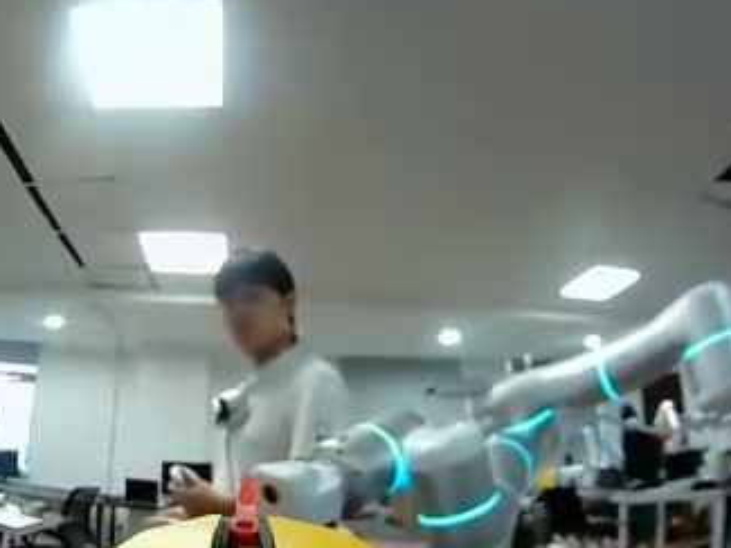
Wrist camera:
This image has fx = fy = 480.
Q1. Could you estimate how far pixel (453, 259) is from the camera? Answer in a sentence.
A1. The photo places pixel (453, 259) at a depth of 3.71 m.

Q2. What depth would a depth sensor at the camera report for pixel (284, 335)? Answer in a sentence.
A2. Relative to the camera, pixel (284, 335) sits at a depth of 1.11 m.

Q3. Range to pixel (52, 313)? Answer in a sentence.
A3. Pixel (52, 313) has a depth from the camera of 3.83 m.

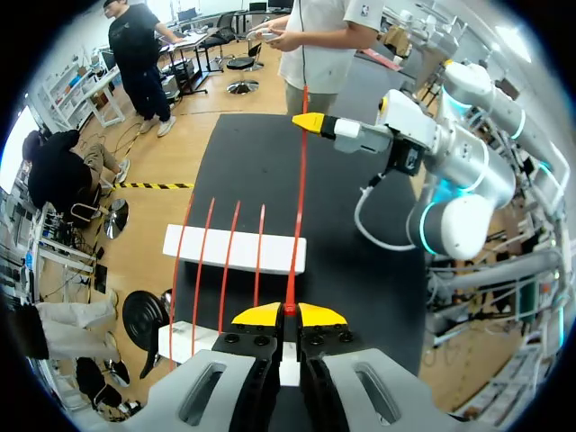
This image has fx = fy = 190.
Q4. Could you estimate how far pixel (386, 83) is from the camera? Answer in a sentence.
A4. The photo places pixel (386, 83) at a depth of 0.98 m.

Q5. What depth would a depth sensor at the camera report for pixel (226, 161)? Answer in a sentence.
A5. Relative to the camera, pixel (226, 161) sits at a depth of 0.52 m.

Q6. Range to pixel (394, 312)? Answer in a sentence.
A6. Pixel (394, 312) has a depth from the camera of 0.42 m.

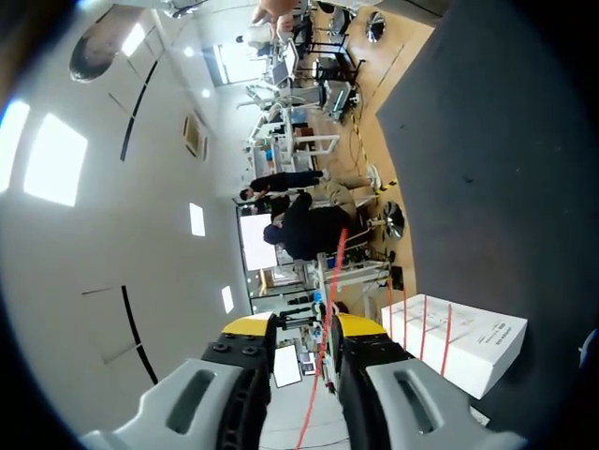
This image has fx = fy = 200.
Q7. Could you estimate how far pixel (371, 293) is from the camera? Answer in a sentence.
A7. The photo places pixel (371, 293) at a depth of 2.47 m.

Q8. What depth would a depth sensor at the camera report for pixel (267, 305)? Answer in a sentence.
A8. Relative to the camera, pixel (267, 305) sits at a depth of 5.65 m.

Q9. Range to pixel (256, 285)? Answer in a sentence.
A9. Pixel (256, 285) has a depth from the camera of 5.80 m.

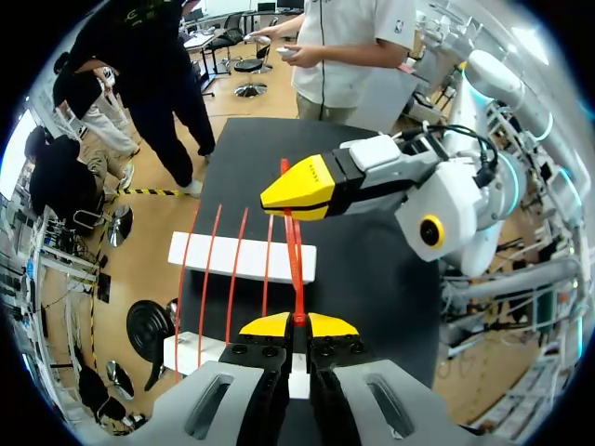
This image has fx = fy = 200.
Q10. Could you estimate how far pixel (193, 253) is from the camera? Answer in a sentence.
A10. The photo places pixel (193, 253) at a depth of 0.32 m.

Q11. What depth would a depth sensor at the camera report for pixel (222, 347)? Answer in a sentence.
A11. Relative to the camera, pixel (222, 347) sits at a depth of 0.32 m.

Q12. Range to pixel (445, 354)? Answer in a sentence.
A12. Pixel (445, 354) has a depth from the camera of 0.82 m.

